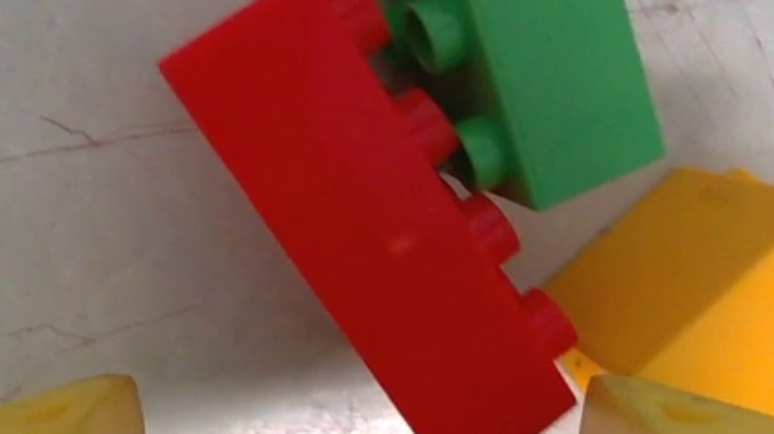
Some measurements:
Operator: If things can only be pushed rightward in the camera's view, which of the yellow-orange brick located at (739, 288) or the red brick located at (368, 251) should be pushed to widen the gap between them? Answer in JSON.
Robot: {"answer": "the yellow-orange brick"}
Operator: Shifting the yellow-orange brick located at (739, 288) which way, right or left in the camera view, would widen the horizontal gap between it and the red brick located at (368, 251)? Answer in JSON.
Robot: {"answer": "right"}
